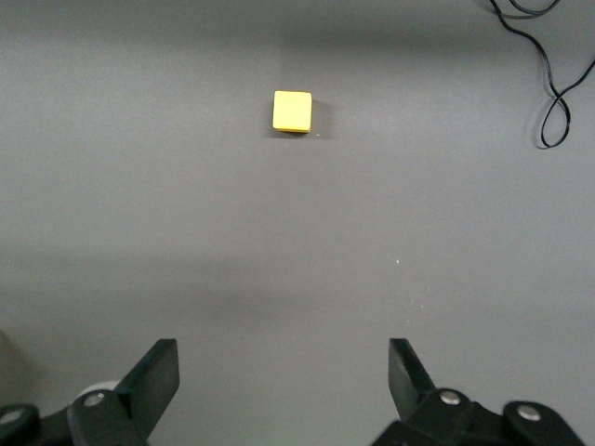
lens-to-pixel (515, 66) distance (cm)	51
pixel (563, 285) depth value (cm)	56
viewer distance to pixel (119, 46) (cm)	53
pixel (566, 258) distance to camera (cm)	55
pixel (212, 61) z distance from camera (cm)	53
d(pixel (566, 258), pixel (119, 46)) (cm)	76
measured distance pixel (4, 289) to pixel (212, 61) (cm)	53
